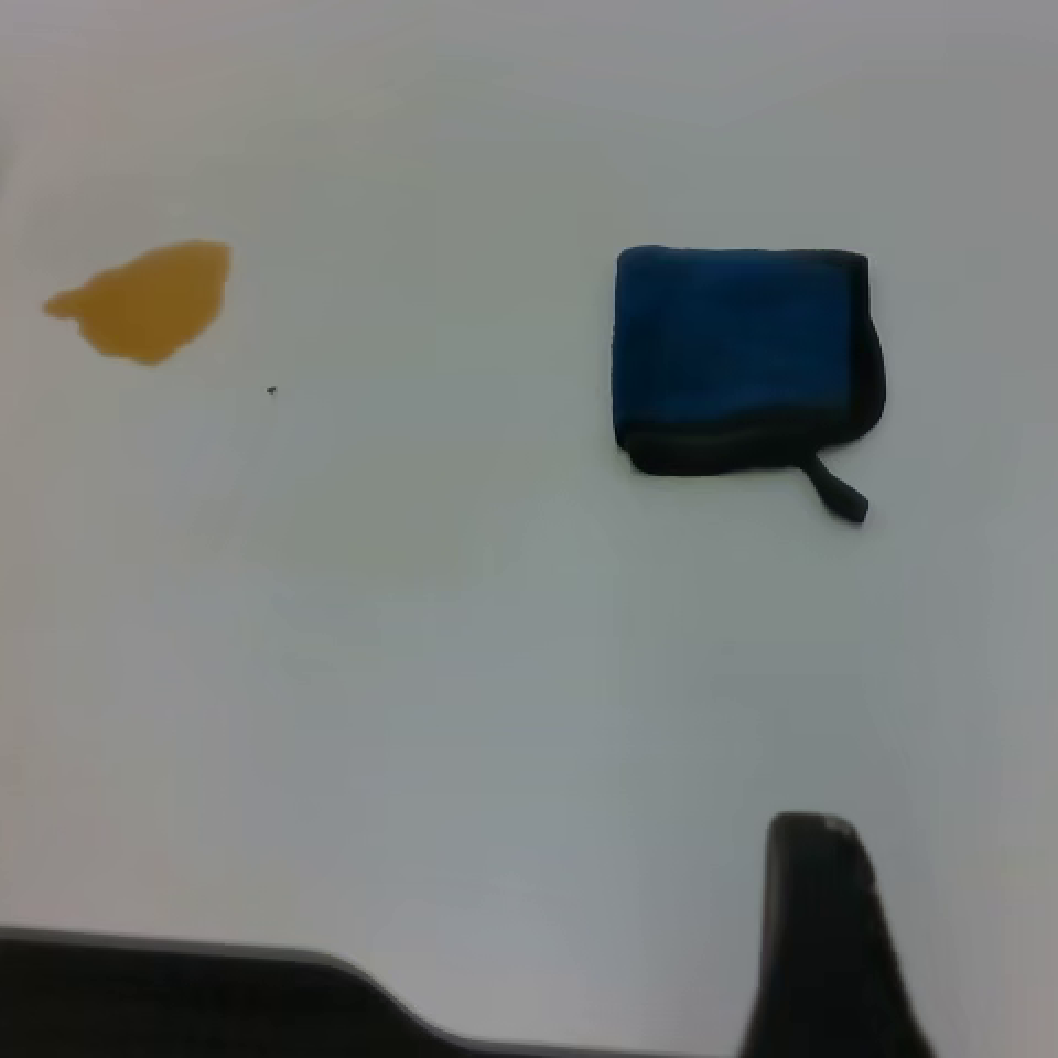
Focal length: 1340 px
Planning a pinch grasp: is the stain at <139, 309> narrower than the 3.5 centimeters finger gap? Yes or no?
No.
